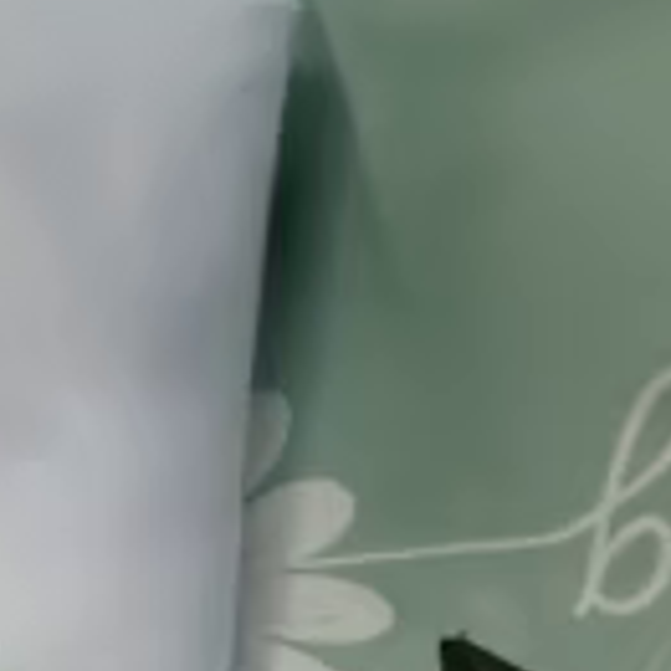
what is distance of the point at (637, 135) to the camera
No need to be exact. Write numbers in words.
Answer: Seventeen centimetres
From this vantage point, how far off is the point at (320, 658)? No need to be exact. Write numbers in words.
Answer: Twenty-two centimetres
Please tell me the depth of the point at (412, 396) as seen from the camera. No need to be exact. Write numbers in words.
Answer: Twenty centimetres
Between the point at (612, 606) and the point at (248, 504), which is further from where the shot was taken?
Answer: The point at (248, 504)
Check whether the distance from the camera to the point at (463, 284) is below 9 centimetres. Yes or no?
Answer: No
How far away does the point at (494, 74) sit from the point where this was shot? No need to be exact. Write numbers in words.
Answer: Eighteen centimetres
